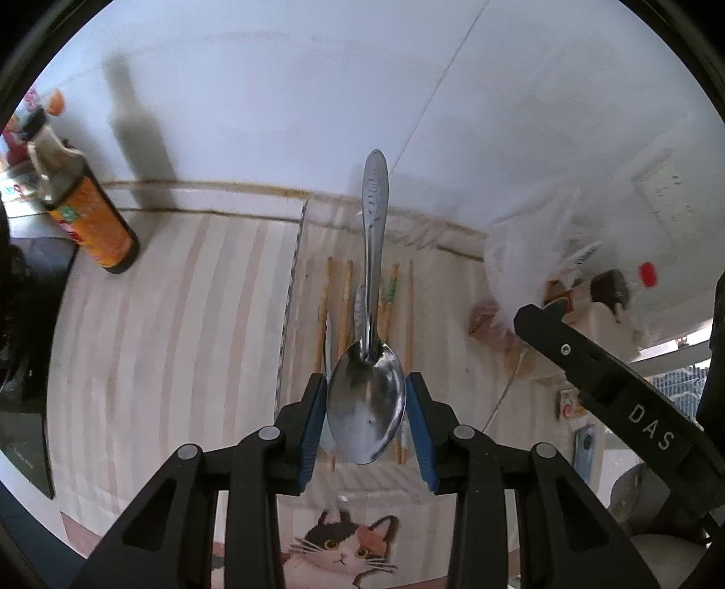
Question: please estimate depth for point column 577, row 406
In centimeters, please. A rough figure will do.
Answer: Approx. 36 centimeters.

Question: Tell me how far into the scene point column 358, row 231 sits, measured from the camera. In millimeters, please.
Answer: Approx. 346 millimeters.

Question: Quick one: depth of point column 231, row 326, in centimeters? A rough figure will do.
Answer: Approx. 28 centimeters.

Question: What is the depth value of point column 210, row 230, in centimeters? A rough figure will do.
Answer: Approx. 30 centimeters.

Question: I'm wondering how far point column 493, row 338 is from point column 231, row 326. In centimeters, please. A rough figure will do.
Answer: Approx. 33 centimeters.

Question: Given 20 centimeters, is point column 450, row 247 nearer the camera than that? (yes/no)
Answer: No.

